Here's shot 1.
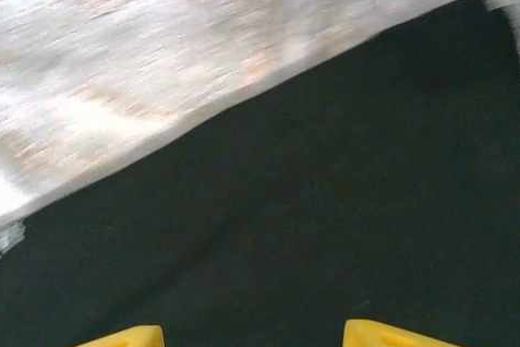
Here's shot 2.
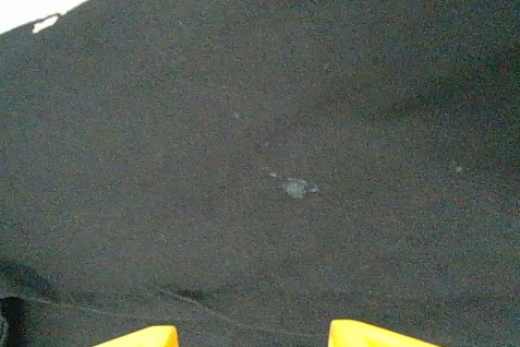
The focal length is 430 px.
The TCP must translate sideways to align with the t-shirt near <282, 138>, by 1.2 centimetres to the right.
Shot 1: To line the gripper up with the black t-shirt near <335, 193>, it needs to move 3.4 centimetres to the right.
